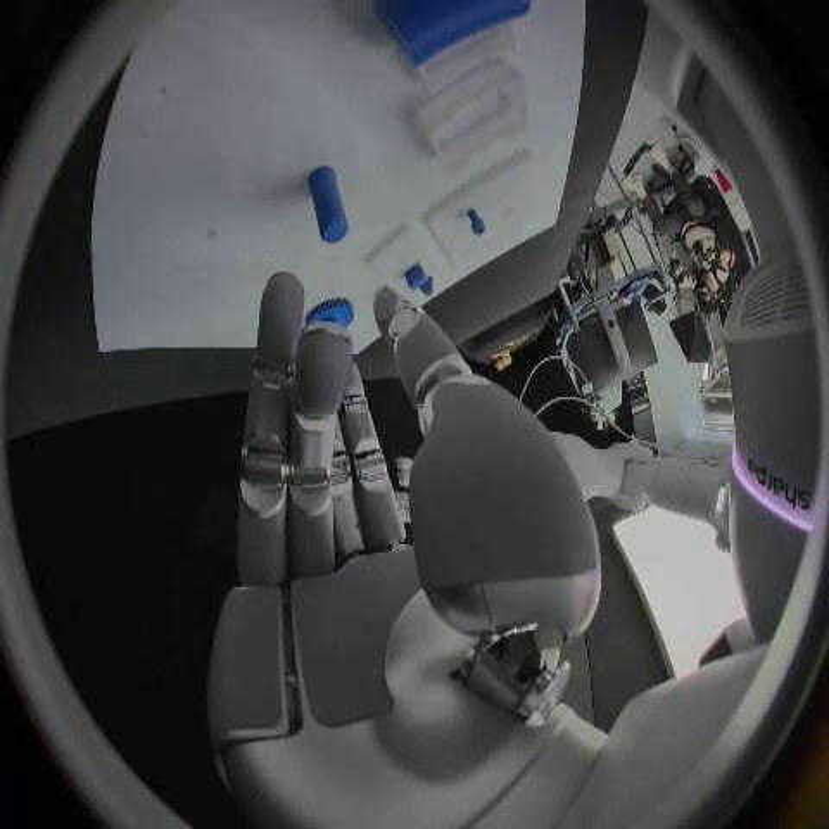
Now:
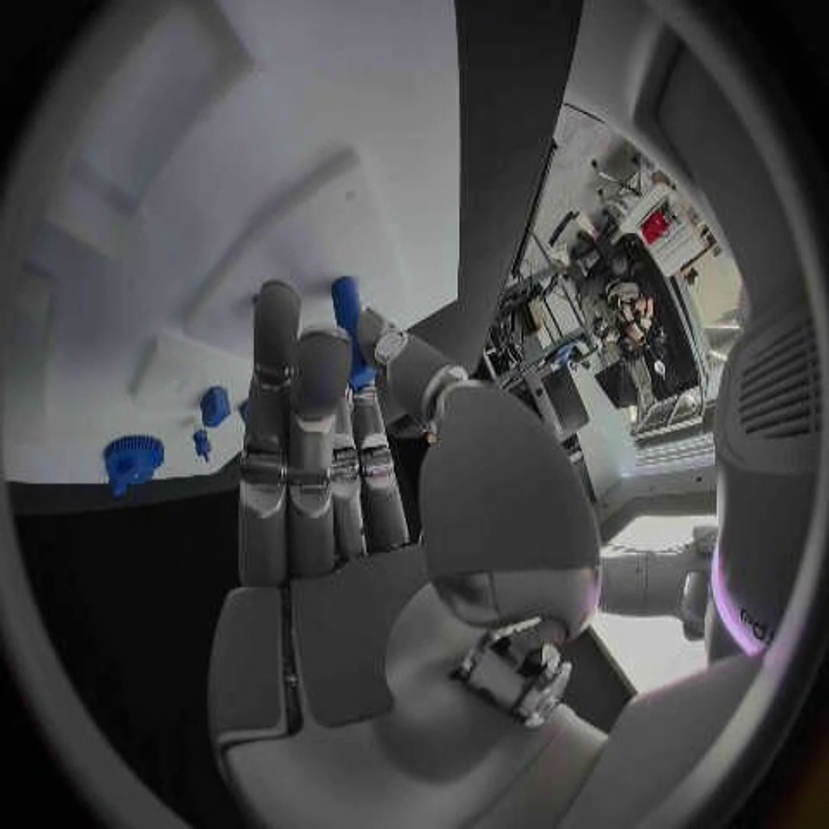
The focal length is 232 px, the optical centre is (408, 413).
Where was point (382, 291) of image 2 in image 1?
[520, 217]
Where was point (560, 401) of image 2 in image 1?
[631, 336]
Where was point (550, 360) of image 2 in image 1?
[622, 293]
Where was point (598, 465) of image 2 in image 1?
[664, 417]
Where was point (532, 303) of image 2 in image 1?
[607, 233]
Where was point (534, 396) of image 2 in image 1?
[606, 327]
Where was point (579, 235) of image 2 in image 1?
[654, 168]
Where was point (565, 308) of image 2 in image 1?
[640, 242]
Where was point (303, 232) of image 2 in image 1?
[502, 184]
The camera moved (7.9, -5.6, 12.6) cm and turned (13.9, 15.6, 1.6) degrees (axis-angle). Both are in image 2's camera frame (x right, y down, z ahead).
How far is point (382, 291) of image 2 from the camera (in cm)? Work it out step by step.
In image 1: (520, 217)
Lens distortion: too large to triangulate
Depth by eye ≈ 16.0 cm
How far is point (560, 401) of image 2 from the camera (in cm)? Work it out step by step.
In image 1: (631, 336)
Lens distortion: too large to triangulate
Depth by eye ≈ 116.3 cm
